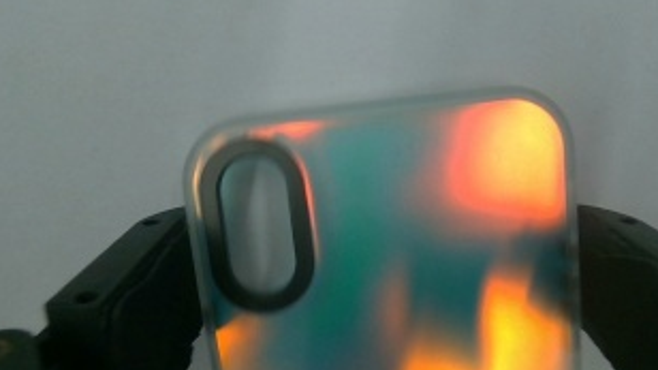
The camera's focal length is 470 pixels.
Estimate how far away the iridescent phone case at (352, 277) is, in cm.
8.3
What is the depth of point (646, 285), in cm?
6.6
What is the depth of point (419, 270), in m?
0.081
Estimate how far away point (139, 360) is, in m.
0.064
